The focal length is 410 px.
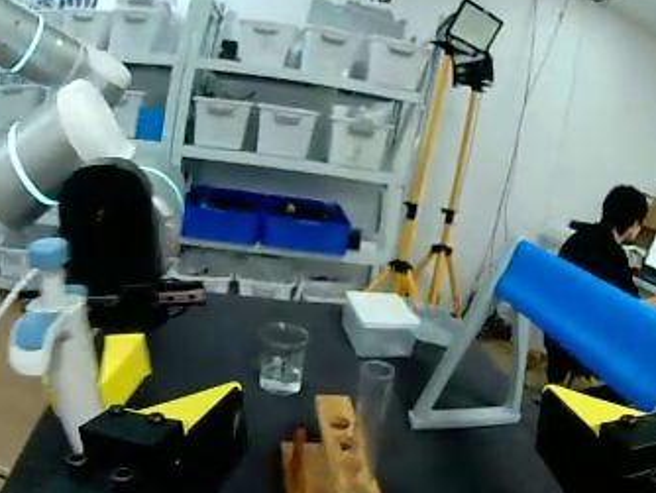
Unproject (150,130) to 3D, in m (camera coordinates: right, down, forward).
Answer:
(-0.897, -0.561, 1.872)

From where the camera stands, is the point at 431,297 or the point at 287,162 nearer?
the point at 287,162

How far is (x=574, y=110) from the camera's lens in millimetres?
2516

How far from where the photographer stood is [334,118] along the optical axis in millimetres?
1851

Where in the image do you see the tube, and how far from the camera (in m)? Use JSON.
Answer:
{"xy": [372, 397], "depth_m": 0.252}

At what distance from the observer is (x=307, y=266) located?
2423mm

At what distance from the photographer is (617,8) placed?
2259 mm

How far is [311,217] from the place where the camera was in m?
2.213

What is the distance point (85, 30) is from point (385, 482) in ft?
7.506

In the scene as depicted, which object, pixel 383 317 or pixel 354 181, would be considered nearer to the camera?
pixel 383 317

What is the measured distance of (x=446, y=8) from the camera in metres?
2.248

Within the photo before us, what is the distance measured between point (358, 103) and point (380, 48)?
45.8 cm

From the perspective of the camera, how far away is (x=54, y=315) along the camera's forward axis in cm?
13.2

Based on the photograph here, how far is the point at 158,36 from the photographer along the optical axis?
70.88 inches

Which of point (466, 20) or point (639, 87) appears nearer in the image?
point (466, 20)

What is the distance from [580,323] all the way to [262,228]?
1.765 metres

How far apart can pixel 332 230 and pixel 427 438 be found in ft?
4.972

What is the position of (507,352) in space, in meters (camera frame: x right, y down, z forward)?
(1.122, 0.682, 2.393)

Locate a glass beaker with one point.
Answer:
(283,356)

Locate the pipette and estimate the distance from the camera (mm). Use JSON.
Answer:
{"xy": [55, 327], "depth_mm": 129}
